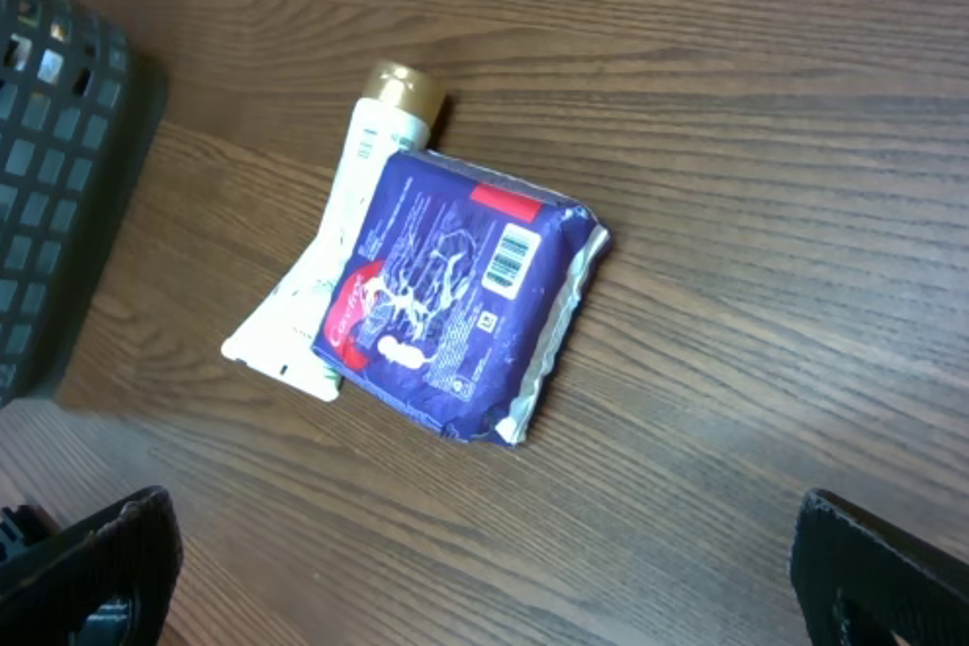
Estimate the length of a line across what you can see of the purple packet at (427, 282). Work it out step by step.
Physical size ≈ 12.1 cm
Opposite edges: (355, 251), (561, 341)
Size in pixels = sqrt((561 - 355)^2 + (341 - 251)^2) = 225 px
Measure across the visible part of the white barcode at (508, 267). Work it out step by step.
Physical size ≈ 3.2 cm
Opposite edges: (497, 293), (524, 230)
Size in pixels = sqrt((524 - 497)^2 + (293 - 230)^2) = 69 px
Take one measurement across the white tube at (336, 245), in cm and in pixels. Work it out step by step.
Physical size ≈ 20.9 cm
Opposite edges: (276, 379), (415, 70)
Size in pixels = sqrt((415 - 276)^2 + (379 - 70)^2) = 339 px
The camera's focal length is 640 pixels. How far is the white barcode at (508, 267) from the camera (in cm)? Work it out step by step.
Depth = focal length * physical size / size in pixels = 640 * 3.2 / 69 = 29.7 cm
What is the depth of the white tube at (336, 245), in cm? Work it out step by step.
Depth = focal length * physical size / size in pixels = 640 * 20.9 / 339 = 39.5 cm
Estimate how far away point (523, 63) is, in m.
0.38
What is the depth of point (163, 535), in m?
0.09
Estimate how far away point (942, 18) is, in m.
0.28
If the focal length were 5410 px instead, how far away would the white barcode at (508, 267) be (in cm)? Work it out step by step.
Depth = focal length * physical size / size in pixels = 5410 * 3.2 / 69 = 250.9 cm
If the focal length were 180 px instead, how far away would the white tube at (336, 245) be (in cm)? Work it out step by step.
Depth = focal length * physical size / size in pixels = 180 * 20.9 / 339 = 11.1 cm
